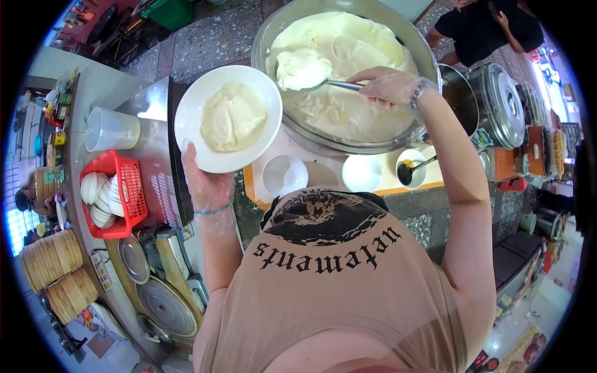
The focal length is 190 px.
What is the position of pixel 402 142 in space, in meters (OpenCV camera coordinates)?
(0.204, -0.093, 0.329)

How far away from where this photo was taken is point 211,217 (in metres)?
0.268

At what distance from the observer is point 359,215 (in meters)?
0.263

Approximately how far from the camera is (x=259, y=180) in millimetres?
807

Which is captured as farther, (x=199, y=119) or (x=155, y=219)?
(x=155, y=219)

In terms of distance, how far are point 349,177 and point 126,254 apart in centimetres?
109.9

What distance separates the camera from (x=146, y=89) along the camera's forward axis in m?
0.617

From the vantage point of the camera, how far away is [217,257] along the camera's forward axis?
30.1 centimetres

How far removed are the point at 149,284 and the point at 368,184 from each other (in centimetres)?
112.7

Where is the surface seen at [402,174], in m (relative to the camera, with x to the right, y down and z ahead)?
(0.455, -0.069, 0.743)

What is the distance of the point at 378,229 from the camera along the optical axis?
0.761 feet

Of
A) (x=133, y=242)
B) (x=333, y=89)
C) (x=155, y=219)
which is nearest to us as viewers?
(x=333, y=89)

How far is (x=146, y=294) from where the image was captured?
2.091 feet

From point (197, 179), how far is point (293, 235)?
16.0cm

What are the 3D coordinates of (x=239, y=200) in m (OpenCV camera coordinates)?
(-0.451, 0.079, 1.432)

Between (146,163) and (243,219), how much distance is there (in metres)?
0.915

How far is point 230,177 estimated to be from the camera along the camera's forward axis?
306 mm

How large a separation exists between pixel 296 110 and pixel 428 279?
0.398 metres

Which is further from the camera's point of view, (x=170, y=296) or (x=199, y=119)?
(x=170, y=296)

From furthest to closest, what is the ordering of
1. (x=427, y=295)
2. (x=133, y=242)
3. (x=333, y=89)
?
(x=133, y=242) > (x=333, y=89) > (x=427, y=295)

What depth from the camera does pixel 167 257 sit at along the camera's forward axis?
63.2 cm

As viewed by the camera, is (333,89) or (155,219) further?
(155,219)

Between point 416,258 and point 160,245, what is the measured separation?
84.5 cm
